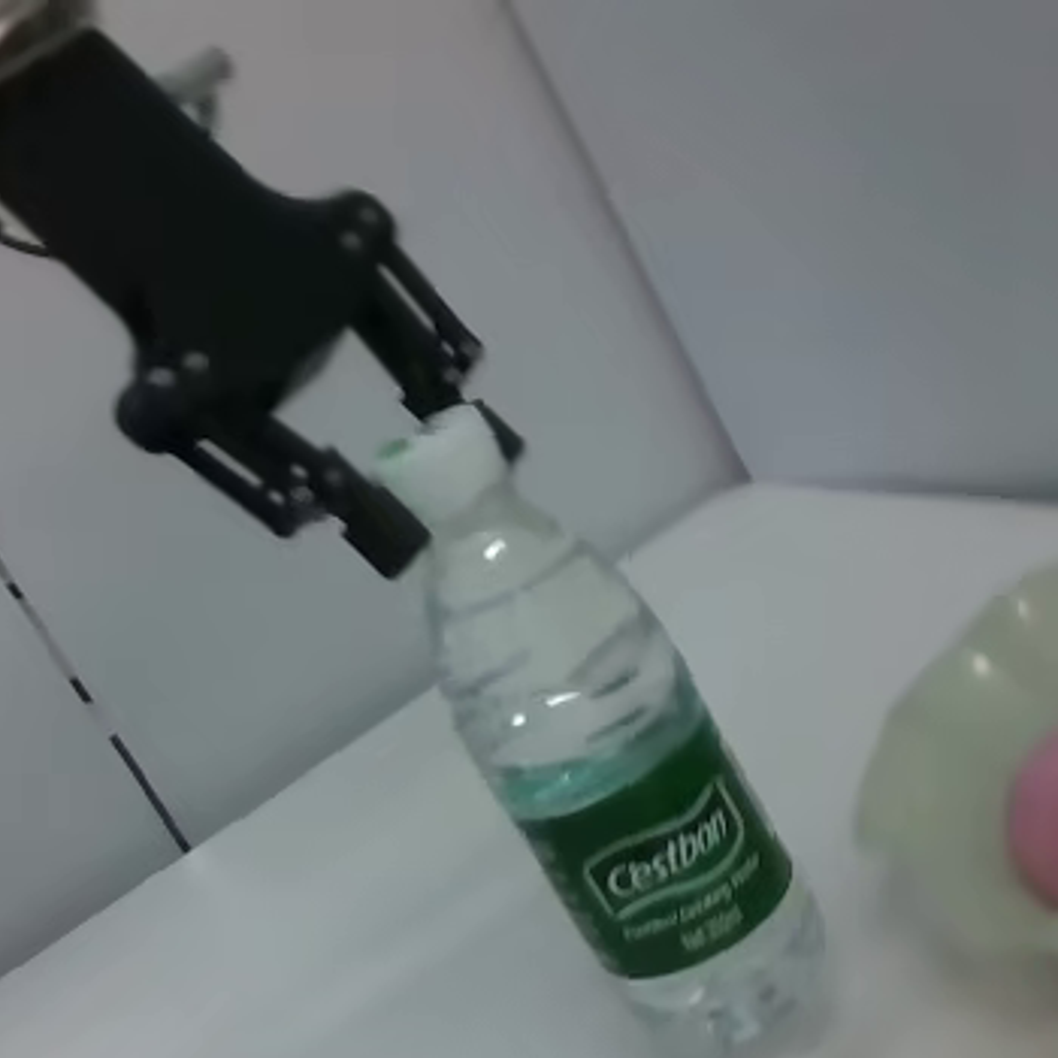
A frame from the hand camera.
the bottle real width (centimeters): 5.8
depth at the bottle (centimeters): 46.1
